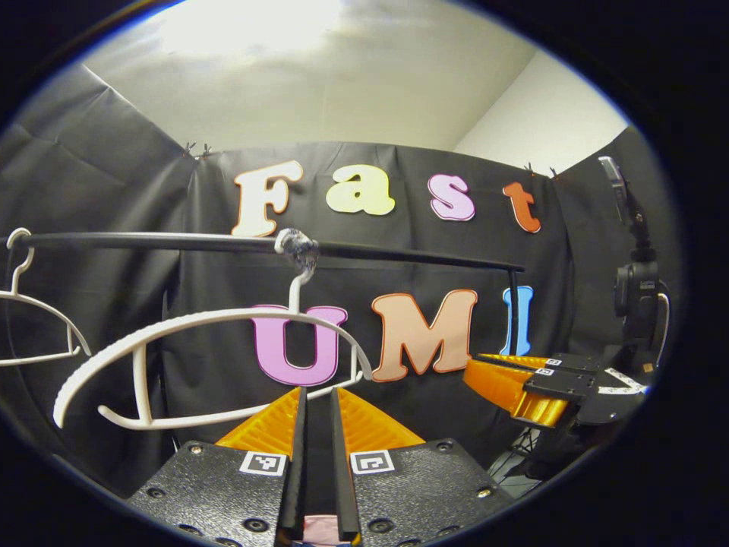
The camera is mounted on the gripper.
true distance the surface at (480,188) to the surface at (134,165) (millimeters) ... 1460
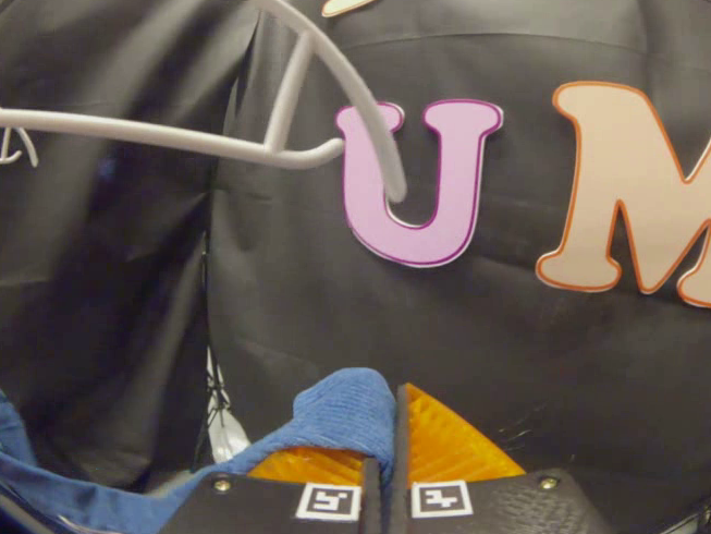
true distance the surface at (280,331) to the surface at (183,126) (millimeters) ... 548
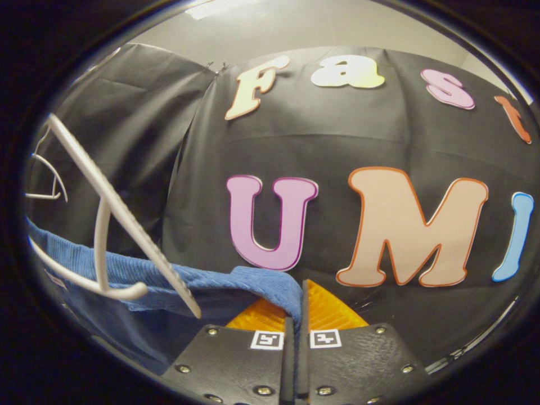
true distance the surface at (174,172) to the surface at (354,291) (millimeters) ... 815
